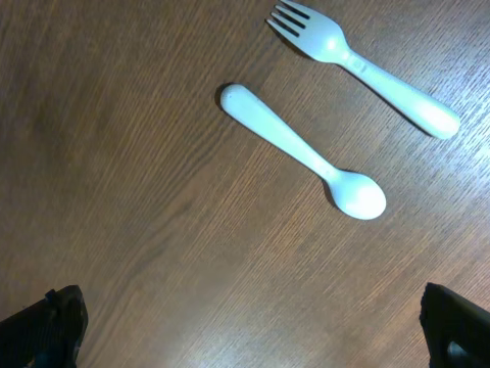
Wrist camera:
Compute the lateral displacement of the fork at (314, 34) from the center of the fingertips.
right 0.045 metres
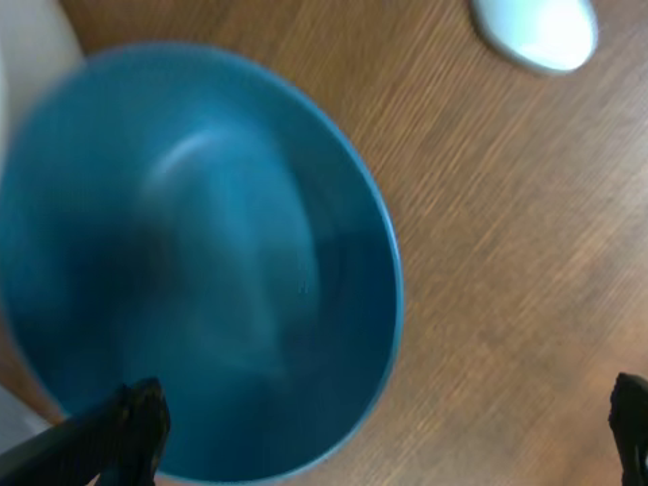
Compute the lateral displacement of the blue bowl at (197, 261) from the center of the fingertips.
left 0.094 metres
